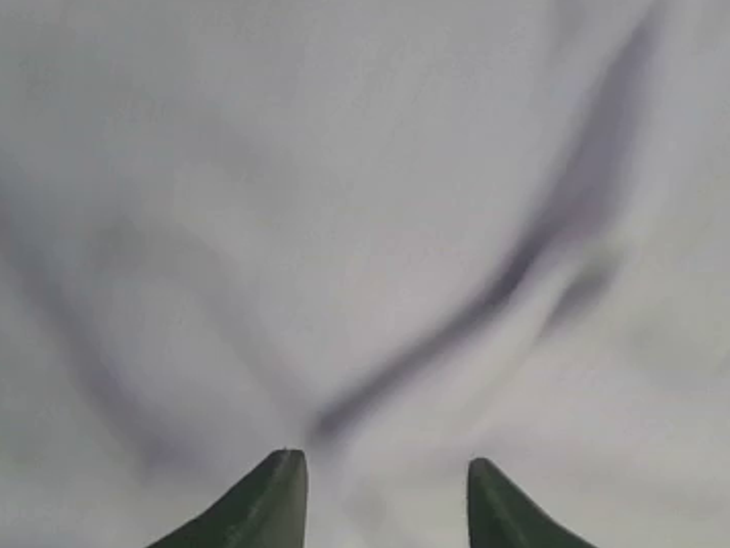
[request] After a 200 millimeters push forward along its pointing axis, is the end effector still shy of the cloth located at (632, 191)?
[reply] no
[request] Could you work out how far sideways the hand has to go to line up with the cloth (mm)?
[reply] right: 69 millimeters
